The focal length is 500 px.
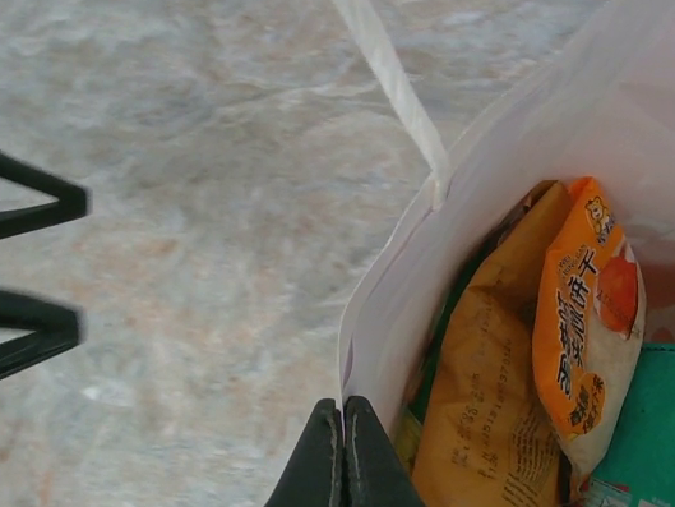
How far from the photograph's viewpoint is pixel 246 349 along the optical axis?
1.162ft

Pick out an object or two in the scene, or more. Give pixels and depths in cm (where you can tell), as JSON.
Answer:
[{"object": "orange-and-white packet", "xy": [583, 318], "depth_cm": 17.7}, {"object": "teal packet", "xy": [673, 446]}, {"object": "ochre-yellow packet", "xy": [481, 446], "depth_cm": 16.7}]

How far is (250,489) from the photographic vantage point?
324 mm

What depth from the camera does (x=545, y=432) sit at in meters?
0.18

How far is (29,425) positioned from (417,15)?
1.467 feet

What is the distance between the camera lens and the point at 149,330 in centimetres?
36.7

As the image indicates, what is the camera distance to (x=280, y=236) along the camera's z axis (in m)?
0.38

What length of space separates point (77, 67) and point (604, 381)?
49.1 cm

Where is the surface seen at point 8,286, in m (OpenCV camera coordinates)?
(-0.262, 0.026, 0.392)

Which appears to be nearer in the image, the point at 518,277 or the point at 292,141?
the point at 518,277

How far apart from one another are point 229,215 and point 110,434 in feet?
0.58

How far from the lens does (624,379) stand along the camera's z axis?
188 mm

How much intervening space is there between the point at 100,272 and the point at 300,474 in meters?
0.37

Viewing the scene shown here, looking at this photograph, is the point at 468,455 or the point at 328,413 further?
the point at 468,455

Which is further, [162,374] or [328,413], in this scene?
[162,374]

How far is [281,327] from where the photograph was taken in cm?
35.6

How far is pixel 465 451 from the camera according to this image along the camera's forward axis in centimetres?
16.4

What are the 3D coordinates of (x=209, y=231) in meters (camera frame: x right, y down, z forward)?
(-0.099, -0.017, 0.387)
